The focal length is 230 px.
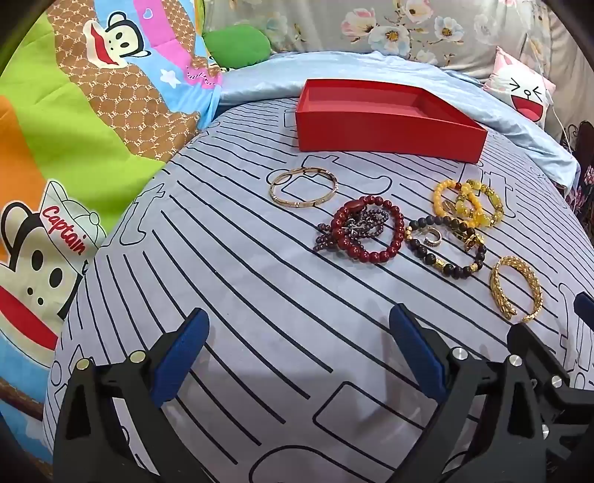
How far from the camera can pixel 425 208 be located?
177 mm

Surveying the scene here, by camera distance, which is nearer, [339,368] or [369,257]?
[339,368]

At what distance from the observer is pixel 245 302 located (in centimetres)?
13.7

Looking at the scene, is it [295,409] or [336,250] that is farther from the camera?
[336,250]

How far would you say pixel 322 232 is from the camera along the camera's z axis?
16.9cm

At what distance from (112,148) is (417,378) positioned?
0.421 metres

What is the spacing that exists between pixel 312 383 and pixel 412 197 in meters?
0.172

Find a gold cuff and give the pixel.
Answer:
(516, 288)

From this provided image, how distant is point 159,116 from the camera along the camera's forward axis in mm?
335

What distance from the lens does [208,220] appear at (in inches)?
7.39

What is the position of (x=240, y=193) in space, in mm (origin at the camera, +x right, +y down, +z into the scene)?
(-54, -45, 208)

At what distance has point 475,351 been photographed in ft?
0.313

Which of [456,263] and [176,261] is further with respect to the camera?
[176,261]

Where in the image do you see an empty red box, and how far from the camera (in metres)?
(386, 128), 0.214 metres

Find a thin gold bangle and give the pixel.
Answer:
[303,188]

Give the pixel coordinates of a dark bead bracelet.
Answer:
[446, 243]

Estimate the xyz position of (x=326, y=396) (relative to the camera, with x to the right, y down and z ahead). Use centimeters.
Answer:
(1.5, 7.9, 9.6)

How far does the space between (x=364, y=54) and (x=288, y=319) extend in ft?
3.955

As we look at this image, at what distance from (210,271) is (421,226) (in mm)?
163

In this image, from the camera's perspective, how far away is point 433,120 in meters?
0.193

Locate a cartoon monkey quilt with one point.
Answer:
(74, 130)

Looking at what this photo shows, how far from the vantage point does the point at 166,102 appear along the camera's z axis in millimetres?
345
